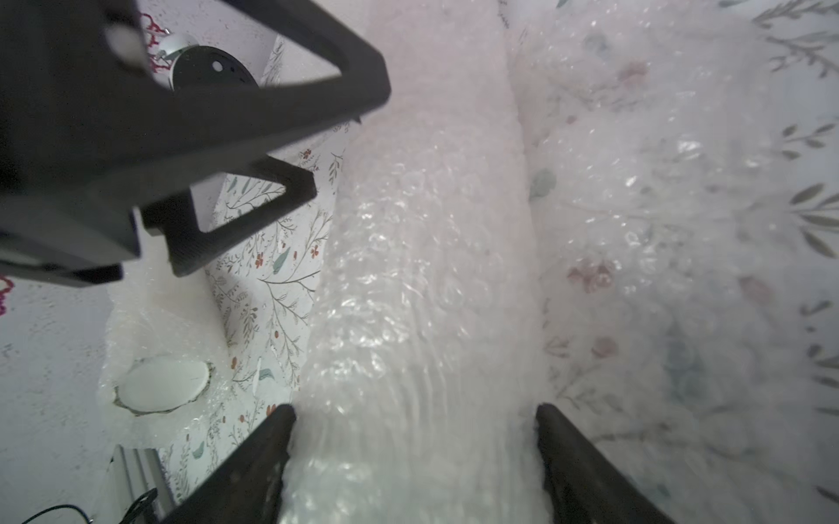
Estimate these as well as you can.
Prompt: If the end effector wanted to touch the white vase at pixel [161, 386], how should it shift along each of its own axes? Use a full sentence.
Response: It's 0.245 metres to the left, 0.141 metres down and 0.134 metres forward in the gripper's frame.

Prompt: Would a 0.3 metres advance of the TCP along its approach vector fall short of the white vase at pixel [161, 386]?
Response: No

